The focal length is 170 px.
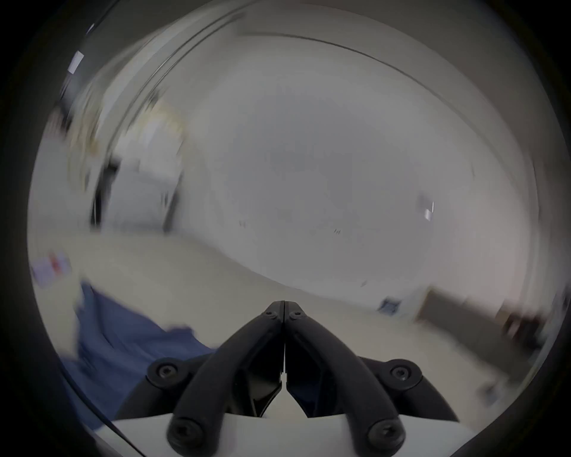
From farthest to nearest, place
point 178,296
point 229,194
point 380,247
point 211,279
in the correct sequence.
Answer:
point 229,194, point 380,247, point 211,279, point 178,296

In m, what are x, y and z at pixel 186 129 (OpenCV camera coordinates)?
(-0.983, -0.981, 1.280)

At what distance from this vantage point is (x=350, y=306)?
935mm

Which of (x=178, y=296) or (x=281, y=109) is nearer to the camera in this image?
(x=178, y=296)

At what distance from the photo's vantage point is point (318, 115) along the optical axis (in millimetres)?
1172

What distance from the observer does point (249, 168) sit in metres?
1.22

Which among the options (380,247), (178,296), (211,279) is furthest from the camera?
(380,247)

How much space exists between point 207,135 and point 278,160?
2.369ft

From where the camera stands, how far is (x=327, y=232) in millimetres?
1155

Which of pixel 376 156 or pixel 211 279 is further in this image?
pixel 376 156

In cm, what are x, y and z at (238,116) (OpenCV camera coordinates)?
(-41.6, -99.0, 123.1)

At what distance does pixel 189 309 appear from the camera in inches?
18.02

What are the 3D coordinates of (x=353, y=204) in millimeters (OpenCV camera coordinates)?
(487, -176, 1144)

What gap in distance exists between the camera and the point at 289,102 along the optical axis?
119.3 cm

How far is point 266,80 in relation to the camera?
1.21 meters

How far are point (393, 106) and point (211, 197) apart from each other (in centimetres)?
186.4

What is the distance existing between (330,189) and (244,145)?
2.484ft

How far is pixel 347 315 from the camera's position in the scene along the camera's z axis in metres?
0.78

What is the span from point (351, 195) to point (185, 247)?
124.7 centimetres

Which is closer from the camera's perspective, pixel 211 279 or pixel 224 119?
pixel 211 279

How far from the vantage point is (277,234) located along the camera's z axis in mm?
1185

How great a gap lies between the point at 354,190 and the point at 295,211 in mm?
462

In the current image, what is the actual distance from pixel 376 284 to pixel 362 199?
0.64m
